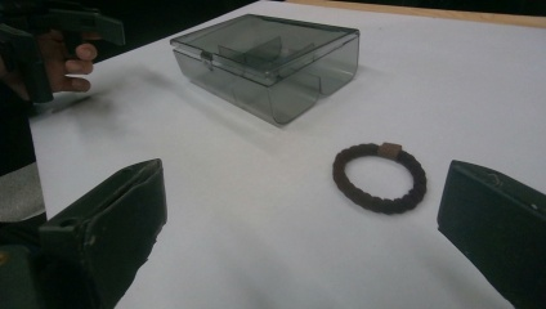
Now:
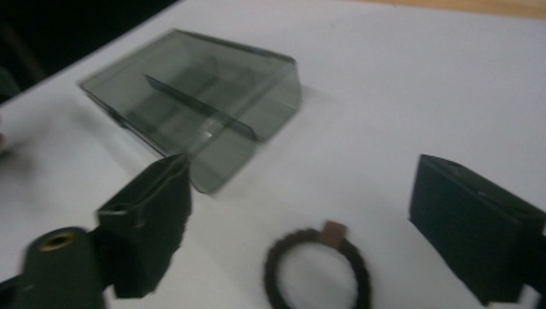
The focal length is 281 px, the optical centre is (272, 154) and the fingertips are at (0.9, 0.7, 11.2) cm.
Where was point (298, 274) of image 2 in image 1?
[361, 175]
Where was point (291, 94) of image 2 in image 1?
[352, 59]
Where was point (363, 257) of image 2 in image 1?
[420, 161]
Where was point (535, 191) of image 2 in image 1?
out of view
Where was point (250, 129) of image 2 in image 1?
[318, 78]
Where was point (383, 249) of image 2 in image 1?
[434, 159]
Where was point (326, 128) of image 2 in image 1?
[379, 90]
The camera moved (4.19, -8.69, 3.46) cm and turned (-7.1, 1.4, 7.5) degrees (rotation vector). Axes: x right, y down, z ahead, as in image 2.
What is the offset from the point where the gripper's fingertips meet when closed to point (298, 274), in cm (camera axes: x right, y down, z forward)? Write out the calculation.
Same point in image 1: (361, 175)
Lens distortion: small
Without the rotation = (361, 175) rotated by (7.1, -1.4, -7.5) degrees = (353, 129)
Shift in y = 129 - 274 = -145 px
Pixels from centre = 129 - 154 = -25 px
Depth = (focal length · move down - pixels from centre · move ahead) / shift = (281 · (-8.69) - (-25) · 3.46) / (-145) = (-2441.89 - (-86.5)) / (-145) = -2355.39 / (-145) = 16.2 cm
Right of the camera = (x - centre x) · depth / focal length = (298 - 272) · 16.2 / 281 = 1.5 cm
Down from the camera = (y - centre y) · depth / focal length = (274 - 154) · 16.2 / 281 = 6.9 cm
From the fingertips = (right, down, depth) - fingertips = (1.5, 6.9, 16.2) - (0.9, 0.7, 11.2) = (0.6, 6.2, 5.0) cm
Between the fingers? no
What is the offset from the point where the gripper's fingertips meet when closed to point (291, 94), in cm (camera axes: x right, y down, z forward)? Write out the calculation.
Same point in image 1: (352, 59)
Lens distortion: small
Without the rotation = (352, 59) rotated by (7.1, -1.4, -7.5) degrees = (333, 9)
Shift in y = 9 - 94 = -85 px
Pixels from centre = 9 - 154 = -145 px
Depth = (focal length · move down - pixels from centre · move ahead) / shift = (281 · (-8.69) - (-145) · 3.46) / (-85) = (-2441.89 - (-501.7)) / (-85) = -1940.19 / (-85) = 22.8 cm
Right of the camera = (x - centre x) · depth / focal length = (291 - 272) · 22.8 / 281 = 1.5 cm
Down from the camera = (y - centre y) · depth / focal length = (94 - 154) · 22.8 / 281 = -4.9 cm
From the fingertips = (right, down, depth) - fingertips = (1.5, -4.9, 22.8) - (0.9, 0.7, 11.2) = (0.6, -5.6, 11.6) cm
Between the fingers? no
